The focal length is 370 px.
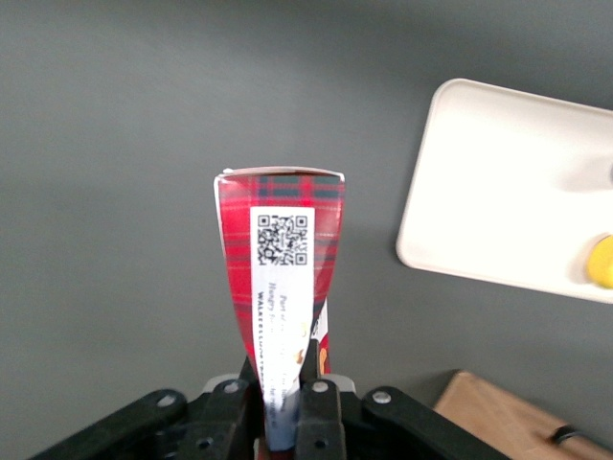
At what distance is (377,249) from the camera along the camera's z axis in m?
0.55

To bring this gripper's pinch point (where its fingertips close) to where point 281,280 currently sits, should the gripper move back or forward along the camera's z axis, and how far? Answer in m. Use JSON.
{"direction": "back", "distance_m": 0.051}

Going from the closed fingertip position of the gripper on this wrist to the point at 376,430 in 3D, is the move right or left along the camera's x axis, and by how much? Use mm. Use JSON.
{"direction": "right", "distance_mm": 31}

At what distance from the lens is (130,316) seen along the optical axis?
0.56m

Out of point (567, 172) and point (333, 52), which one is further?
point (567, 172)

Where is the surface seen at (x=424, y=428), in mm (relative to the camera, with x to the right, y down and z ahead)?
(29, 49, 94)

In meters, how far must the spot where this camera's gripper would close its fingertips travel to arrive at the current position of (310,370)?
0.04

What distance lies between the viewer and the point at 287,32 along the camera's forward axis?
1.580ft

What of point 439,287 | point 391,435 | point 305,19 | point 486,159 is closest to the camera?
point 391,435

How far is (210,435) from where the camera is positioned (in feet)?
0.29

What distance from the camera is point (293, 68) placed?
1.612 feet

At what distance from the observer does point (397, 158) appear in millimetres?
521

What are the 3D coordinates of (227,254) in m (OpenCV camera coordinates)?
(-0.025, 0.006, 0.113)

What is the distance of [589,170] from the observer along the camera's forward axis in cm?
53.0

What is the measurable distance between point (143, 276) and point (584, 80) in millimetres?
680

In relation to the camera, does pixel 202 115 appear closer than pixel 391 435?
No

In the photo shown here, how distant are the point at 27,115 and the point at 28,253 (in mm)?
193

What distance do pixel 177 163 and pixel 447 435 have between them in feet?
1.63

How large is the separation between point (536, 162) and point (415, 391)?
396 mm

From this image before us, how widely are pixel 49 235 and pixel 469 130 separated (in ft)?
2.02

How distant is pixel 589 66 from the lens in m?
0.50

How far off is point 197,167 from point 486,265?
0.45 metres

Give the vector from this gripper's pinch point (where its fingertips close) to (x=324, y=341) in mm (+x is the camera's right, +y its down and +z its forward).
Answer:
(21, 9, 50)

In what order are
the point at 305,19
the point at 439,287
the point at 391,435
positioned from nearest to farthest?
1. the point at 391,435
2. the point at 305,19
3. the point at 439,287

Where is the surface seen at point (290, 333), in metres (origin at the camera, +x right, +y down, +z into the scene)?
(-0.006, 0.030, 0.114)

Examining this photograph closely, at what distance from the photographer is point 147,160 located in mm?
512
